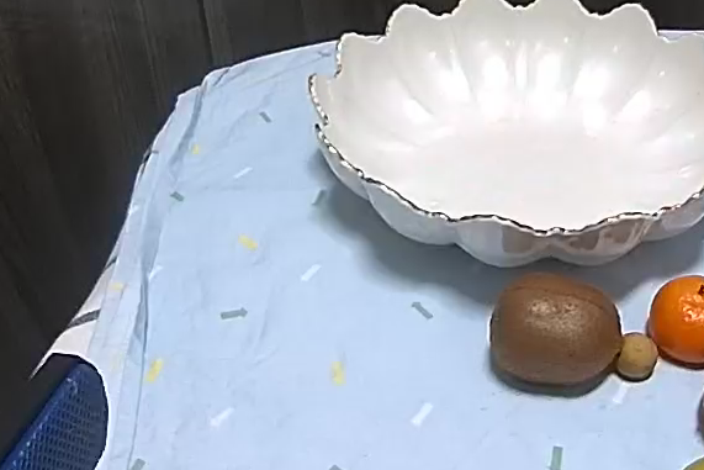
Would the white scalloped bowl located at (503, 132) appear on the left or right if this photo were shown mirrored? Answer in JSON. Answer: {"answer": "left"}
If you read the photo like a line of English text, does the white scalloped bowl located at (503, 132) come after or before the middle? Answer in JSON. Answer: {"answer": "after"}
